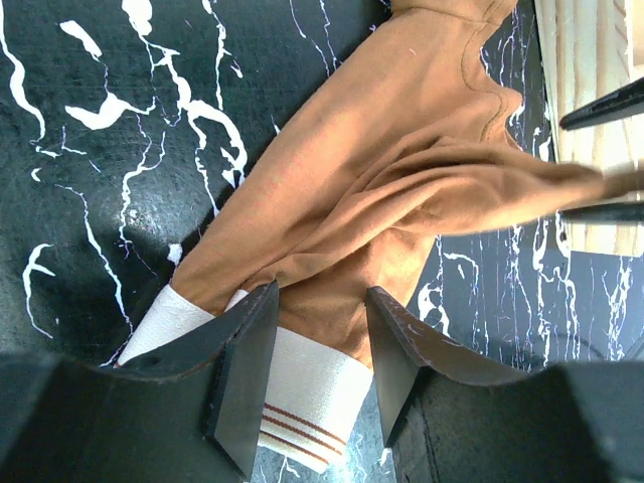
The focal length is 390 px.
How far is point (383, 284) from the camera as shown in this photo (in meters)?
0.159

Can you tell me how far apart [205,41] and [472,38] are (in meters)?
0.128

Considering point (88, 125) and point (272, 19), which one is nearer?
point (88, 125)

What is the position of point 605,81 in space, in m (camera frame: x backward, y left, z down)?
(-0.249, -0.181, -0.105)

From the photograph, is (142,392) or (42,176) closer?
(142,392)

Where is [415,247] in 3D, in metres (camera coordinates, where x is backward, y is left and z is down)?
(-0.169, -0.039, 0.001)

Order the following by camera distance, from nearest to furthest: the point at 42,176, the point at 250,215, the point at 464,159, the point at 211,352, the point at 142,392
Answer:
the point at 142,392, the point at 211,352, the point at 42,176, the point at 250,215, the point at 464,159

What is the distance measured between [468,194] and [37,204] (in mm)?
143

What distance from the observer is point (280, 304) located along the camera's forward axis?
147 millimetres

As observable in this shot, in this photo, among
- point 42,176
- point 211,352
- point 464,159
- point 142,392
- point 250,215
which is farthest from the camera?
point 464,159

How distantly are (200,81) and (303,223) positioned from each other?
61mm

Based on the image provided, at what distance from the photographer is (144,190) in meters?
0.125

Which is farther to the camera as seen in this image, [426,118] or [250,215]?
[426,118]

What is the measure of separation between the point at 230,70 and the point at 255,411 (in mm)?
115

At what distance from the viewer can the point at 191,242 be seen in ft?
0.447

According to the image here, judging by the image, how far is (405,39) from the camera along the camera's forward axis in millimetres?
164

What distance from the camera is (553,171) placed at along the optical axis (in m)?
0.155

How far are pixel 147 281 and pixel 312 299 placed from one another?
2.25 inches

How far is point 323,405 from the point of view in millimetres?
135

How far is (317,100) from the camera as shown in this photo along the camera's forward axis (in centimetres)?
15.0

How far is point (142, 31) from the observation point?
0.121m

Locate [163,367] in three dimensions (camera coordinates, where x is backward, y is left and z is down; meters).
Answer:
(-0.071, 0.029, 0.022)

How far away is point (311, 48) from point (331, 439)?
0.489 ft
